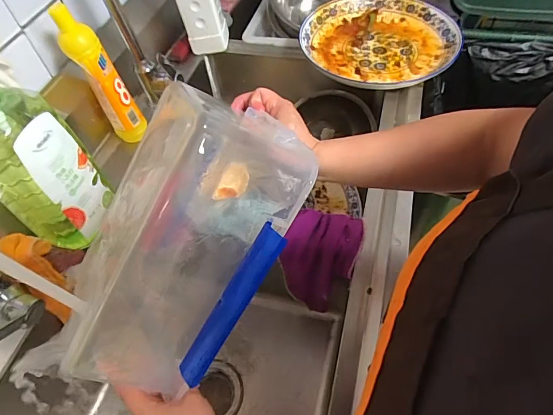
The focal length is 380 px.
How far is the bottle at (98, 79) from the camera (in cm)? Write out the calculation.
Edges: (53, 3), (141, 140)
Physical span: about 26.5 cm
Span in pixels = sqrt((141 - 53)^2 + (140 - 3)^2) = 163 px
Depth = focal length * physical span / span in pixels = 380 * 26.5 / 163 = 61.8 cm
